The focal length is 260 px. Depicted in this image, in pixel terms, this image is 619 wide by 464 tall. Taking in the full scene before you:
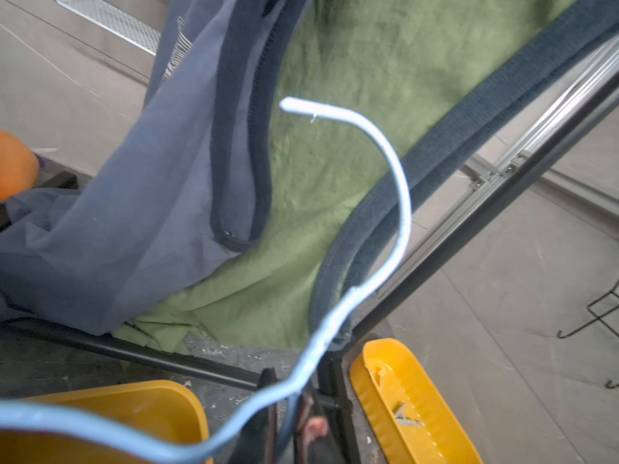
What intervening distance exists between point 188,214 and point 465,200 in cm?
73.0

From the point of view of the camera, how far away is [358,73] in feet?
0.596

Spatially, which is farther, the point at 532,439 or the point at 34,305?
the point at 532,439

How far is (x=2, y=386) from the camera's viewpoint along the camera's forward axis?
9.66 inches

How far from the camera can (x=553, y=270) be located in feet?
1.782

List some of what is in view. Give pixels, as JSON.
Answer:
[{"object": "thin pale-blue wire hanger", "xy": [394, 169]}]

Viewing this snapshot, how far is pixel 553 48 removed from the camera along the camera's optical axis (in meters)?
0.118

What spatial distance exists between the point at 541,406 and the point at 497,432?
0.093m

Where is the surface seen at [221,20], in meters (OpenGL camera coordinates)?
(-0.048, 0.107, -0.138)

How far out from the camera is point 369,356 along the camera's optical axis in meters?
0.558

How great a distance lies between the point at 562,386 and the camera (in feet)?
1.565

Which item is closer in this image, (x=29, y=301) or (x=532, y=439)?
(x=29, y=301)

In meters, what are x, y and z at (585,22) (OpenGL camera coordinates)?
(0.109, 0.077, -0.112)

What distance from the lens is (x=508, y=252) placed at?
62.0 cm

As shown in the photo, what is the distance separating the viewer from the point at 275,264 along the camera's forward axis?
215mm

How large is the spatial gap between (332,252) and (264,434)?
12.7 centimetres

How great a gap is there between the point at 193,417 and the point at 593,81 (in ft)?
2.923

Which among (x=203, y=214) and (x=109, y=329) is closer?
(x=203, y=214)
